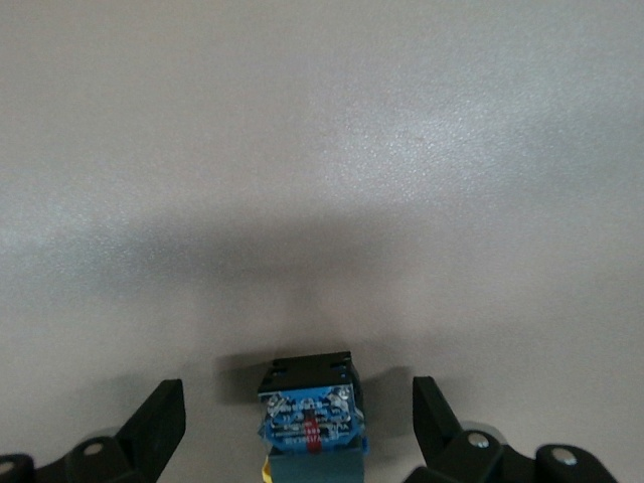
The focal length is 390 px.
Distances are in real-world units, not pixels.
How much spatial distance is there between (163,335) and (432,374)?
0.112 meters

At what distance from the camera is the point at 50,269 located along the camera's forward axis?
161 mm

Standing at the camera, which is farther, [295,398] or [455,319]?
[455,319]

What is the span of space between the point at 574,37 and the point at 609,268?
3.41 inches

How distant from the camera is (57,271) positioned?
0.529ft

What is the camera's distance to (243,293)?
0.158m

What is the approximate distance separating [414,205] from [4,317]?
178 mm

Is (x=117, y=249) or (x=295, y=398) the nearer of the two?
(x=295, y=398)

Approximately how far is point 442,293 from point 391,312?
0.83 inches

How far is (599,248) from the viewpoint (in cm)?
14.8

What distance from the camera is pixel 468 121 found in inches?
5.71

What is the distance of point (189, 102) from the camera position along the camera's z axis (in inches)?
5.91

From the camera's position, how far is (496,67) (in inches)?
5.60

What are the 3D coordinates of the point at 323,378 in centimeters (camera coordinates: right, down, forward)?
(0.0, 4.8, 13.8)

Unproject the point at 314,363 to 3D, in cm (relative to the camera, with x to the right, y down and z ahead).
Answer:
(-0.4, 4.7, 15.1)

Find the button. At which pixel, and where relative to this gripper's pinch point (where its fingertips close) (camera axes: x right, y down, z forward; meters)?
[307, 408], offset (0.005, -0.003, -0.030)

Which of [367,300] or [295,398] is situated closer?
[295,398]

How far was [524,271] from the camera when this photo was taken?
0.493 ft
